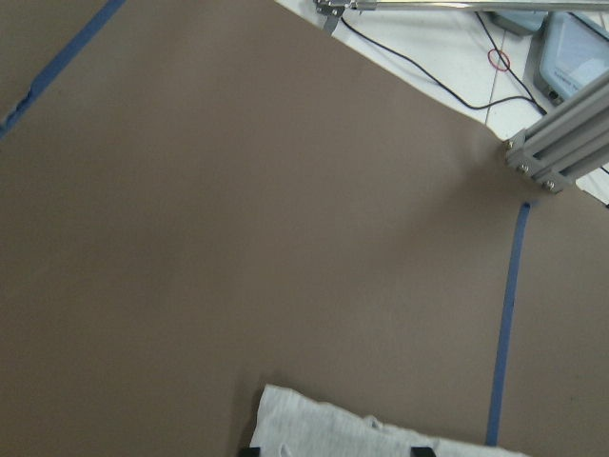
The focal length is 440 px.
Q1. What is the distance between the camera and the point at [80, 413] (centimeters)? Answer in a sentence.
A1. Relative to the camera, the point at [80, 413] sits at a depth of 25.0 cm.

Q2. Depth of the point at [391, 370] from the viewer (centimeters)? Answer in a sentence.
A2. The point at [391, 370] sits 32.6 cm from the camera.

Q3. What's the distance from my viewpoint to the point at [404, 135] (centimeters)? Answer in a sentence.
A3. By my estimate, the point at [404, 135] is 42.9 cm from the camera.

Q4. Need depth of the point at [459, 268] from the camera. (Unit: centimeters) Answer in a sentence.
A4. The camera is separated from the point at [459, 268] by 38.7 cm.

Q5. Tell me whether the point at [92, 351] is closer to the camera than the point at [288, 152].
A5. yes

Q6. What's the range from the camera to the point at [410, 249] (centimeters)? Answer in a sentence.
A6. The point at [410, 249] appears at a camera distance of 37.6 cm.

